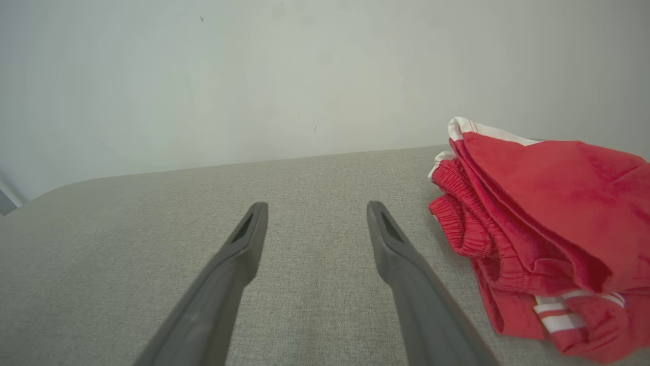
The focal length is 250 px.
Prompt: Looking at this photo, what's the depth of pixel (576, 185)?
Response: 17.3 cm

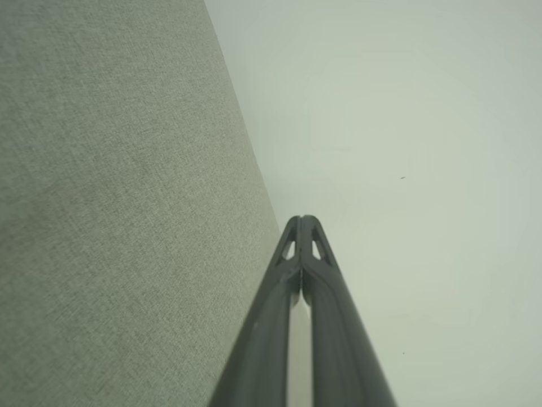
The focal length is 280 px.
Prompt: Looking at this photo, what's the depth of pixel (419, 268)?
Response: 61.3 cm

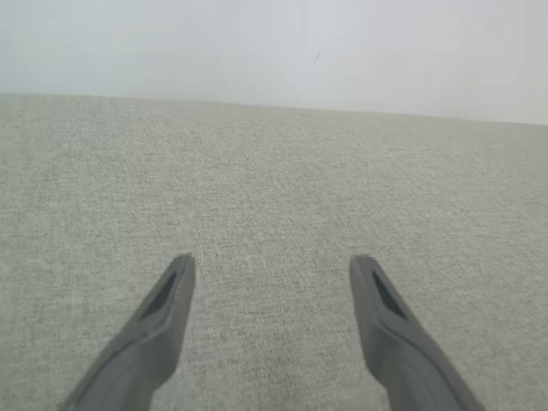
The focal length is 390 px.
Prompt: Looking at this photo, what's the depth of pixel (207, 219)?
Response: 17.2 cm

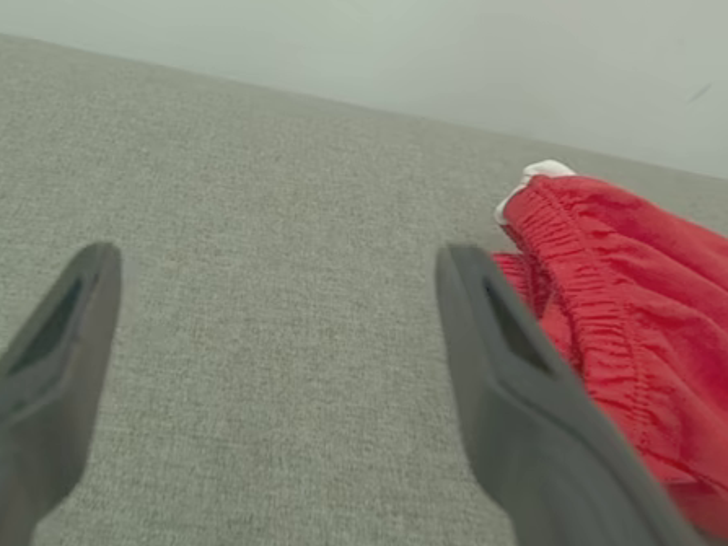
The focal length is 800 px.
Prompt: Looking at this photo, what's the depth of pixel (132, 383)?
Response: 22.7 cm

